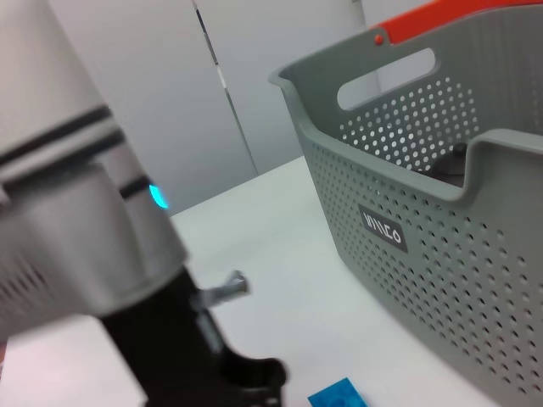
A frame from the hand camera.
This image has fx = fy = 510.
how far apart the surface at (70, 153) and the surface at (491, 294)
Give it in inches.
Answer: 8.3
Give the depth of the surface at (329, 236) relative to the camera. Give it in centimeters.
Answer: 54.1
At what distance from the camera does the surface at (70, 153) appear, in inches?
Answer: 8.8
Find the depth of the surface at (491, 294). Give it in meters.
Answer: 0.260
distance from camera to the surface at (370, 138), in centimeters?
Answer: 50.7
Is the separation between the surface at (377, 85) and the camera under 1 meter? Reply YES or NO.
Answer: YES.
